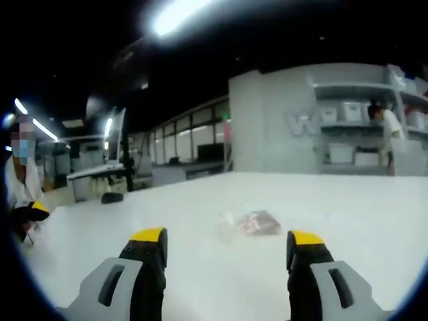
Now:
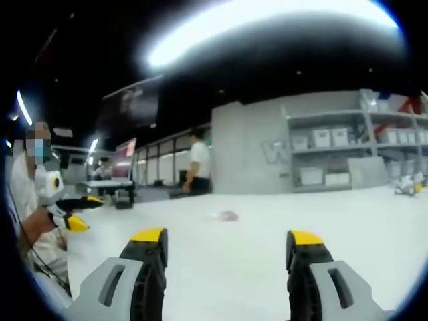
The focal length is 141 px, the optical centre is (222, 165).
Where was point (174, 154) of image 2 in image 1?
[191, 130]
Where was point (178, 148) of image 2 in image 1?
[195, 123]
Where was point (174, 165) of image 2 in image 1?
[191, 141]
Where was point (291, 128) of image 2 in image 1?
[319, 98]
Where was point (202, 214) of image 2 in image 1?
[216, 214]
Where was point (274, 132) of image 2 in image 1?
[299, 102]
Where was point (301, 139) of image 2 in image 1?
[331, 110]
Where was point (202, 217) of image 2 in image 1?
[216, 222]
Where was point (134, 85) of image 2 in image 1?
[126, 50]
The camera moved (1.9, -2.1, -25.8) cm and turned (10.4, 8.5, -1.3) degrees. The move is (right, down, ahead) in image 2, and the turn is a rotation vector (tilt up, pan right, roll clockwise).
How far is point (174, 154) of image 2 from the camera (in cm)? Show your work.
In image 1: (191, 130)
Lens distortion: small
Without the rotation = (191, 130) rotated by (-10.4, -8.5, 1.3) degrees = (170, 154)
Shift in x = 170 − 174 = -4 px, too small to triangulate
Estimated depth ≈ 479.3 cm
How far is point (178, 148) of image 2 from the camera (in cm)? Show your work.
In image 1: (195, 123)
Lens distortion: small
Without the rotation = (195, 123) rotated by (-10.4, -8.5, 1.3) degrees = (175, 148)
Shift in x = 175 − 178 = -3 px, too small to triangulate
Estimated depth ≈ 475.9 cm
